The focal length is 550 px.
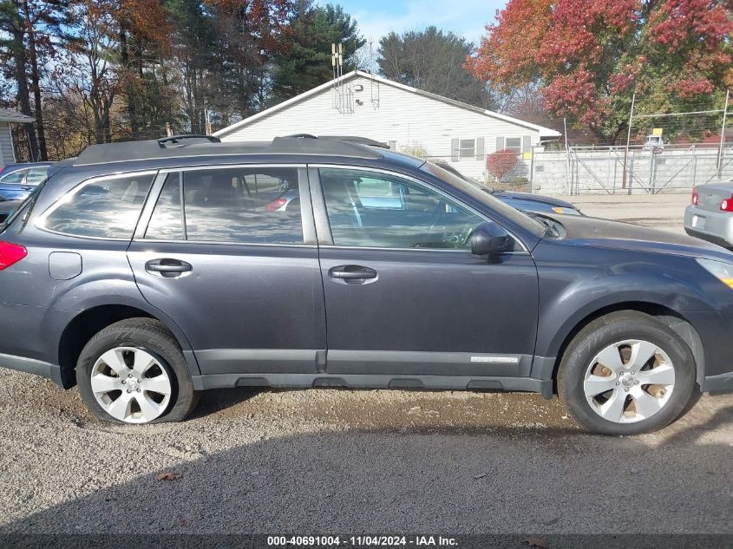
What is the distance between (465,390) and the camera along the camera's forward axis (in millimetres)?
3869

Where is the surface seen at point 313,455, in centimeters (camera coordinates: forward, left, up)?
(321, 31, -106)

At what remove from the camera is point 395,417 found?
12.0ft

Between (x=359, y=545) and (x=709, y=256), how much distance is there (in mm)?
2692

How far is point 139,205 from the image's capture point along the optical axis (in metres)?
3.50

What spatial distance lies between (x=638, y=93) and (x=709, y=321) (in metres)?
30.4

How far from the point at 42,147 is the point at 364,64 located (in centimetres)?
2935

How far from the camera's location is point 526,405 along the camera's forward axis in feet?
12.4

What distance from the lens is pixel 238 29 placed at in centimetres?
3812

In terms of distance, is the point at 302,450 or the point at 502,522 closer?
the point at 502,522

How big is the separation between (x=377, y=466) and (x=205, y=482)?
3.10ft

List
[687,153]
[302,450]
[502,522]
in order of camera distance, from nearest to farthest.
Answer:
[502,522]
[302,450]
[687,153]

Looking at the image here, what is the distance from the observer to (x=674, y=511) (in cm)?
266

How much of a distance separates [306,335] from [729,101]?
32.2 metres

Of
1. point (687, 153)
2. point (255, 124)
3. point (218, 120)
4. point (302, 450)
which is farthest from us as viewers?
point (218, 120)

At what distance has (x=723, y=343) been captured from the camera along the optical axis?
3230 millimetres

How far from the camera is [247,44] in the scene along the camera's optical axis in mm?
37375

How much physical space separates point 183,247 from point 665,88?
31284 millimetres

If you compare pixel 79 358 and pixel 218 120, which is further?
pixel 218 120

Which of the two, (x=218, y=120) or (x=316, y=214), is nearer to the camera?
(x=316, y=214)

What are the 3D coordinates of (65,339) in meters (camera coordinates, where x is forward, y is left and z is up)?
(3.50, 1.92, -0.41)

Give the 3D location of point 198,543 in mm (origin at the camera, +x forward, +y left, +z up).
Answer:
(2500, 765, -1223)

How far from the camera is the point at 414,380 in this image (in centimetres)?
339
